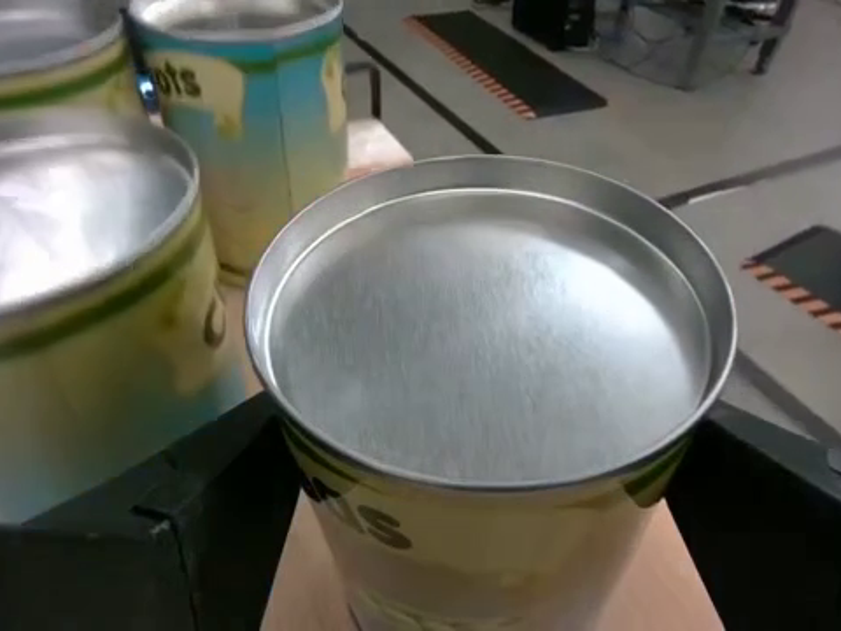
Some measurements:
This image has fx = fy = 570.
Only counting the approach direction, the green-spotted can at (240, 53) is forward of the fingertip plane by 0.09 m.
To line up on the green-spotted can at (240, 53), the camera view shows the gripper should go up.
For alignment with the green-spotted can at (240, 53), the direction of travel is left.
